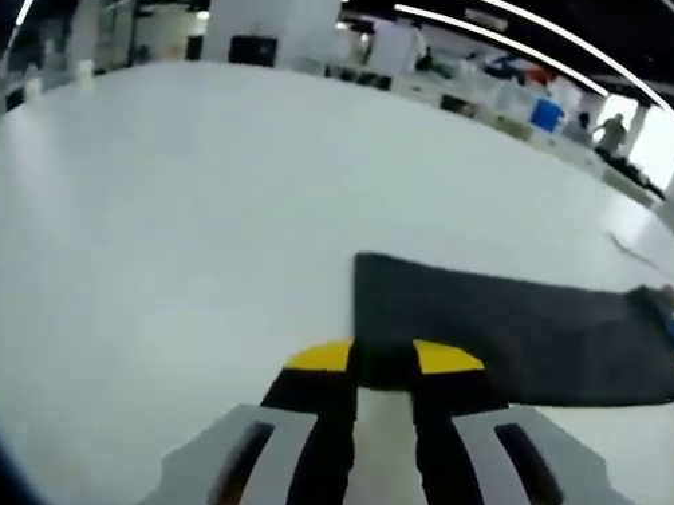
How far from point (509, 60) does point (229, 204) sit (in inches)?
253.82

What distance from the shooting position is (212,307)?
0.418 ft

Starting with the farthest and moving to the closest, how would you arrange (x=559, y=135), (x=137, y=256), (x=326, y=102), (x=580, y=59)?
1. (x=580, y=59)
2. (x=559, y=135)
3. (x=326, y=102)
4. (x=137, y=256)

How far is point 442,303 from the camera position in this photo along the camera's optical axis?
5.98 inches

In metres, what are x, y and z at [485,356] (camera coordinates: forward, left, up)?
(0.125, -0.073, -0.056)

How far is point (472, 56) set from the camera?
4194 millimetres

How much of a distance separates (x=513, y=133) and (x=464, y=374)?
9.105 feet

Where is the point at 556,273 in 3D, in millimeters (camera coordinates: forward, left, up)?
(189, -184, -24)

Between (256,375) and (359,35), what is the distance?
2.364 metres

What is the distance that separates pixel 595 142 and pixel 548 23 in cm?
212.0

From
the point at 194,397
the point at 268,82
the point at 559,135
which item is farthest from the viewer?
the point at 559,135

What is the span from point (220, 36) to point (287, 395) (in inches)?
110.35

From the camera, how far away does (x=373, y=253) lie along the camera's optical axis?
178 mm

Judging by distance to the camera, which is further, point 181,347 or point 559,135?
point 559,135

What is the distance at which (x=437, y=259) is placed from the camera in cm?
18.3

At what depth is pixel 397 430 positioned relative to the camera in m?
0.095

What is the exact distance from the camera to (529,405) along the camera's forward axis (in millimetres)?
102

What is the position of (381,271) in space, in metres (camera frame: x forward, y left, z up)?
(0.166, -0.026, -0.011)

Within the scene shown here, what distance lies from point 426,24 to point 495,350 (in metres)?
6.501

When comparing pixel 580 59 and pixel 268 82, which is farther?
pixel 580 59

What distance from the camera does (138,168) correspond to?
21.0 centimetres

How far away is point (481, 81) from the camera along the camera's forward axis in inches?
63.18

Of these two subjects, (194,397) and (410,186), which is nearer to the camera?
(194,397)
